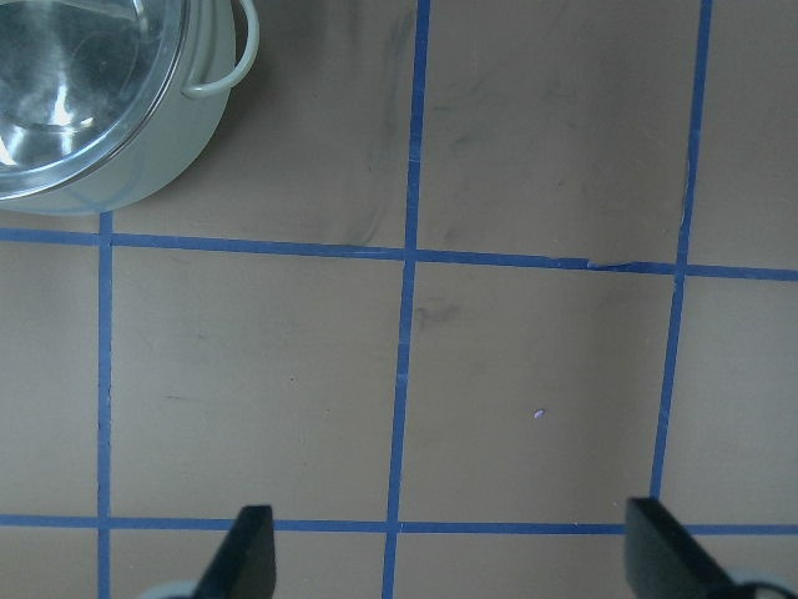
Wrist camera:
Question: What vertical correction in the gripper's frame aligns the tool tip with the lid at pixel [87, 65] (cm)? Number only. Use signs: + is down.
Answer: -19.2

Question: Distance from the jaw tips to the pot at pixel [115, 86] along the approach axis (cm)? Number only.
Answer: 23.9

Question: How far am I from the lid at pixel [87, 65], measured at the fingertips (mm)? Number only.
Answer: 377

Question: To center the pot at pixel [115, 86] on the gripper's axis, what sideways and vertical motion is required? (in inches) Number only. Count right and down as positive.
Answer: [-8.0, -7.0]

